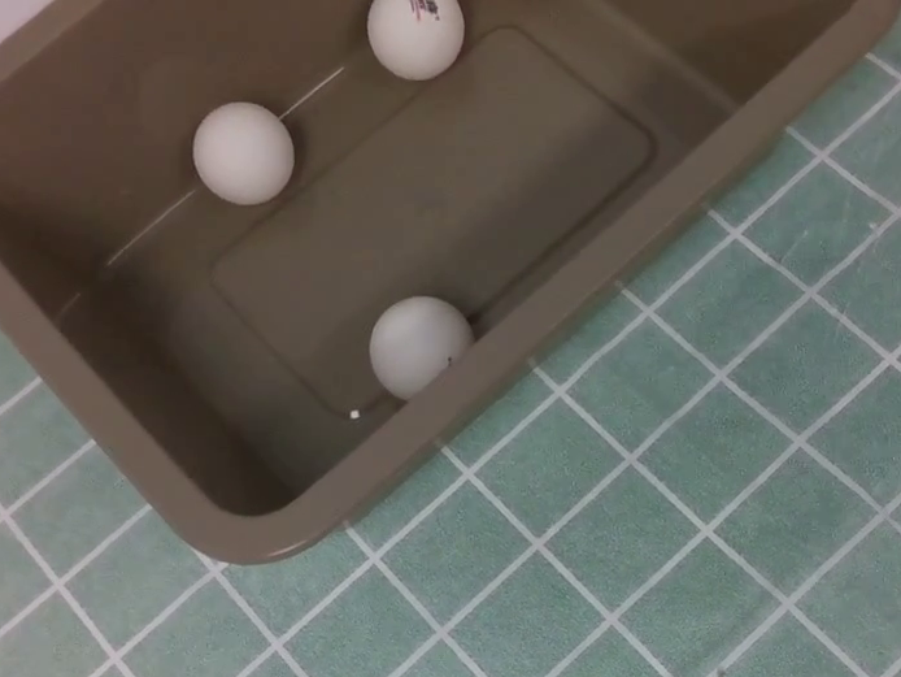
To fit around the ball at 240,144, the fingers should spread 4cm.
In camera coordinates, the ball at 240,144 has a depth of 46cm.
